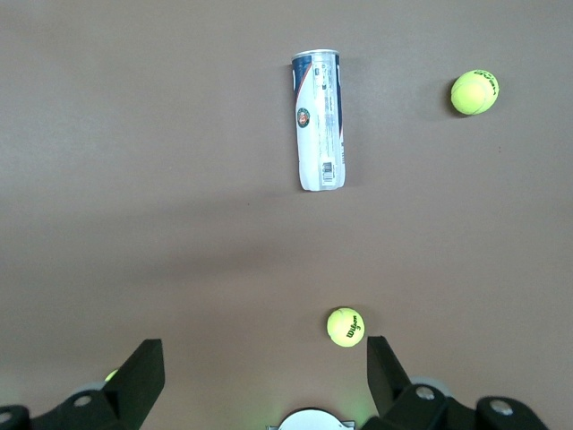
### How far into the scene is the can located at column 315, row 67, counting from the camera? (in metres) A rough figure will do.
About 0.51 metres.

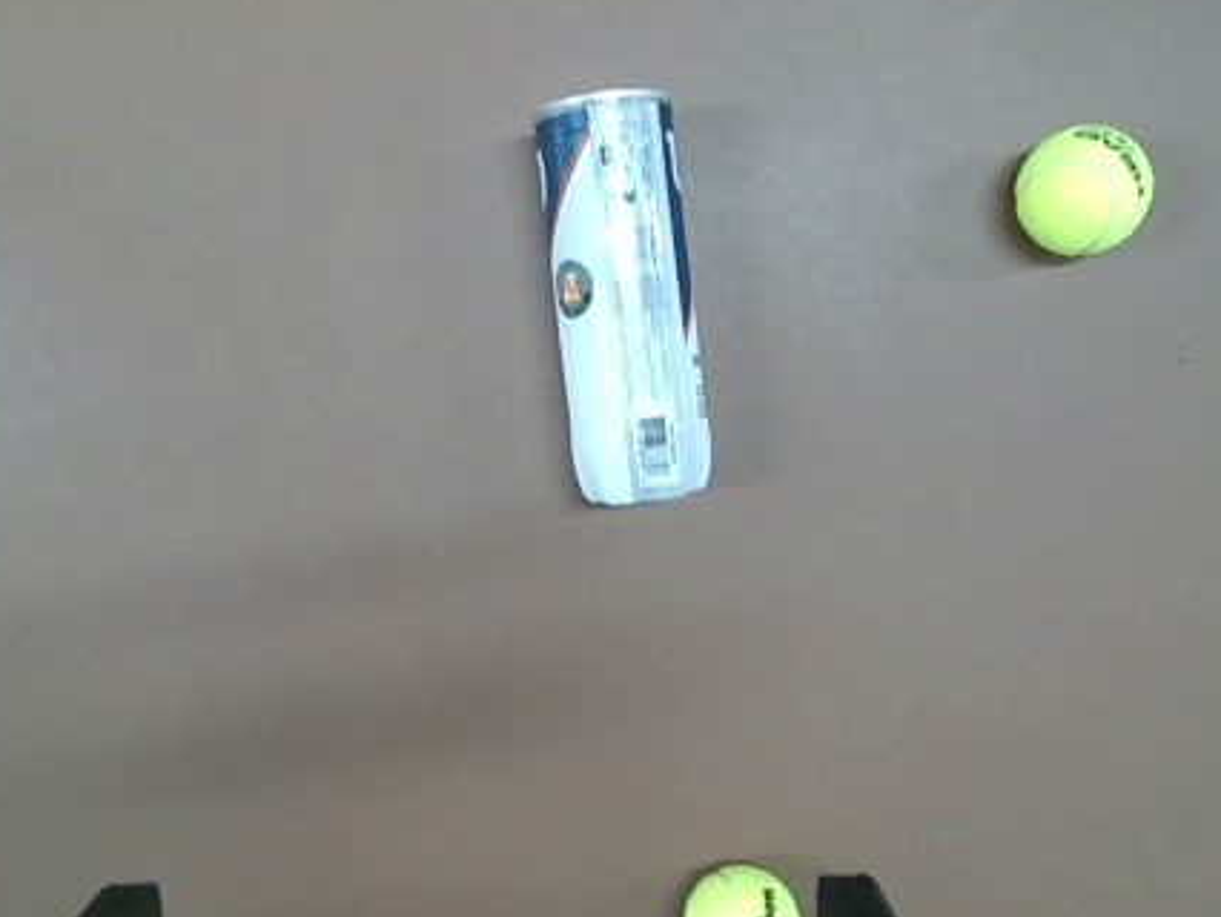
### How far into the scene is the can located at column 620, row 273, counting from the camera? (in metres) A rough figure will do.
About 0.57 metres.

